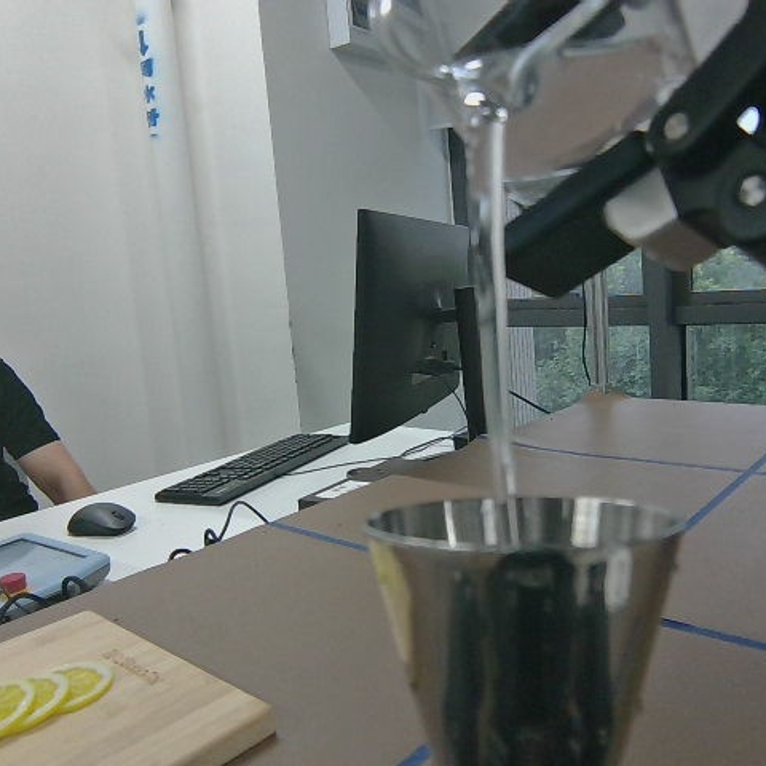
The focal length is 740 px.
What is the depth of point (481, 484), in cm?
90.5
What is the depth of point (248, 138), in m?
2.42
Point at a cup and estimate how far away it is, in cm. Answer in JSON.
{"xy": [551, 82], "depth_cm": 15.0}
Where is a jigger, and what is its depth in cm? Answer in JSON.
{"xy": [519, 624], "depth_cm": 18.4}
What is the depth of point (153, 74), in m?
2.41
